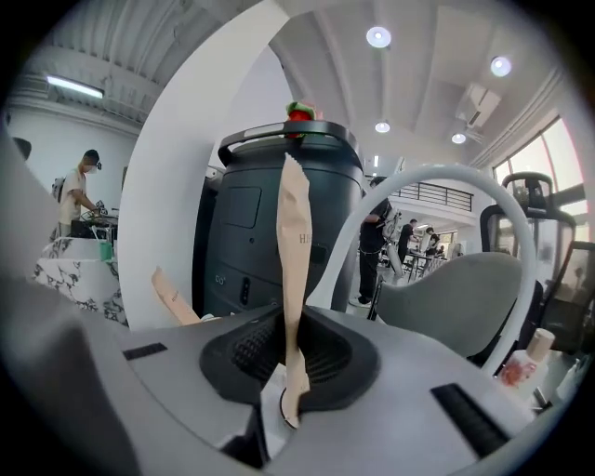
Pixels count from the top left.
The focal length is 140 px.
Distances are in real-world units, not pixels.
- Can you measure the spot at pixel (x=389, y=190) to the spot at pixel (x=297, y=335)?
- 14.8cm
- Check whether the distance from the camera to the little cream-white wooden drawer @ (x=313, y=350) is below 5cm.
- not in this picture
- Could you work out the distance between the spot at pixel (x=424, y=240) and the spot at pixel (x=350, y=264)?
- 467.3cm
